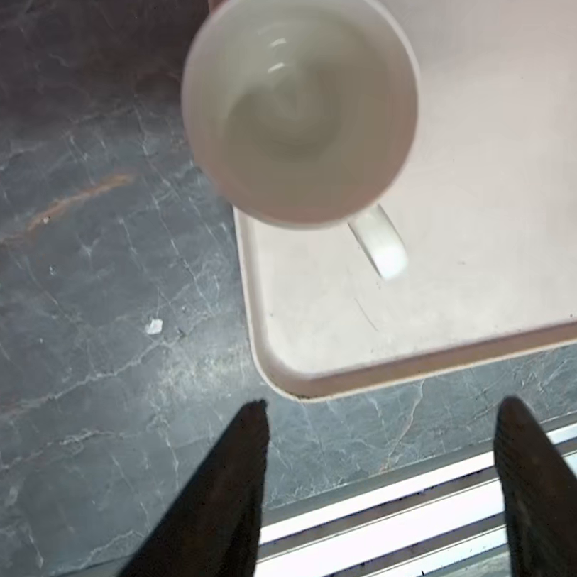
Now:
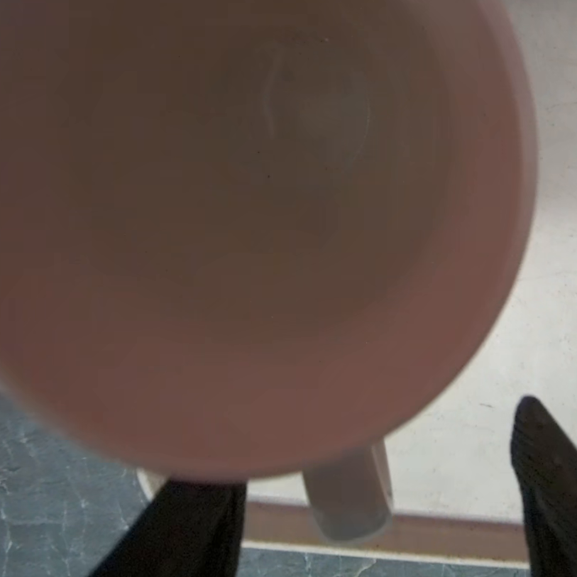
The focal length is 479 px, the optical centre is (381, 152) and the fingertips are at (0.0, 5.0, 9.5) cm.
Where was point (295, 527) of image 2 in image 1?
[363, 379]
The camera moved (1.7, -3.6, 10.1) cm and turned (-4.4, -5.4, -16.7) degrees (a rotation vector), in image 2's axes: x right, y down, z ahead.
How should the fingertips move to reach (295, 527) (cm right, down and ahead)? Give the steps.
Match in image 1: (363, 379)
Lens distortion: small
Without the rotation = (363, 379) rotated by (4.4, 5.4, 16.7) degrees = (350, 327)
Shift in y = 327 - 527 = -200 px
Pixels from centre = 327 - 152 = 175 px
Depth = (focal length * move down - pixels from centre * move ahead) / shift = (479 * (-3.6) - 175 * 10.1) / (-200) = (-1724.4 - 1767.5) / (-200) = -3491.9 / (-200) = 17.5 cm
Right of the camera: about -3.1 cm
Down from the camera: about 12.9 cm
From the fingertips = (right, down, depth) - fingertips = (-3.1, 12.9, 17.5) - (0.0, 5.0, 9.5) = (-3.1, 7.9, 8.0) cm
Would the fingertips close on that exact spot? no
